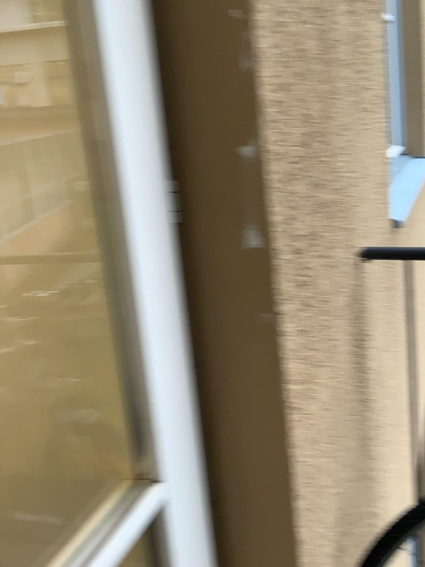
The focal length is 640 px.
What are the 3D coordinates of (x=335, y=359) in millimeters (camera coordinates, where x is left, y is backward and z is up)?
(-271, -1432, -165)

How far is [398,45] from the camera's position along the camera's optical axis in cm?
370

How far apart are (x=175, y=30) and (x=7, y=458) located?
98cm

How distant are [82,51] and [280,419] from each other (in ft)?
2.03

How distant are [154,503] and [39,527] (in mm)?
572

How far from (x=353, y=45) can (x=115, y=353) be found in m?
1.19

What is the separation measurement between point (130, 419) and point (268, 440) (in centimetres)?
25

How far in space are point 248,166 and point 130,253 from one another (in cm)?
22

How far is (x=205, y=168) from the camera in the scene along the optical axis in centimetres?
94

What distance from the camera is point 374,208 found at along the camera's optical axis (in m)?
2.02

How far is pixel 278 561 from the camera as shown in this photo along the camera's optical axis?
43.7 inches

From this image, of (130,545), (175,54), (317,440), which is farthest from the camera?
(317,440)

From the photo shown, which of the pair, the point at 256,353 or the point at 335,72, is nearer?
the point at 256,353

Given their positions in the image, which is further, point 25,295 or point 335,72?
point 335,72

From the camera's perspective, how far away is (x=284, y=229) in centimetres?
100

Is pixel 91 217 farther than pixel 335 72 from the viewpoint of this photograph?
No

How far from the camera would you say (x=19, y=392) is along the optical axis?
134 cm

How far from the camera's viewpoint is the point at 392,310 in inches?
81.7

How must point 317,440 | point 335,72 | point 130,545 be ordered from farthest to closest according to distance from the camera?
1. point 335,72
2. point 317,440
3. point 130,545

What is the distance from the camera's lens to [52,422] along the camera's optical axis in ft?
4.34

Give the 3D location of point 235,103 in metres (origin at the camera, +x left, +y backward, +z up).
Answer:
(-0.03, -0.90, 0.26)

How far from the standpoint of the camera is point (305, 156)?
1.04 meters

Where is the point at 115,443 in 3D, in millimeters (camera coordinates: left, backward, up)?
(180, -1218, -296)
